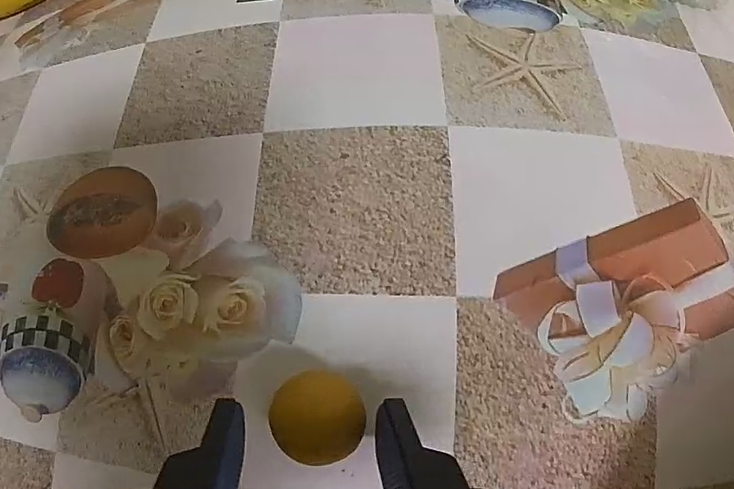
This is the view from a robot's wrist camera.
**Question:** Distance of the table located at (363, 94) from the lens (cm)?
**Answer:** About 17 centimetres.

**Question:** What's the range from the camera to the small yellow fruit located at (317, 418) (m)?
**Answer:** About 0.12 metres.

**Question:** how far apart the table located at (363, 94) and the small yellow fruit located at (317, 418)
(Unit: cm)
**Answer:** About 12 centimetres.

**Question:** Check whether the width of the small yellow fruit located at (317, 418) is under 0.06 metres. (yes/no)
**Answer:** Yes.

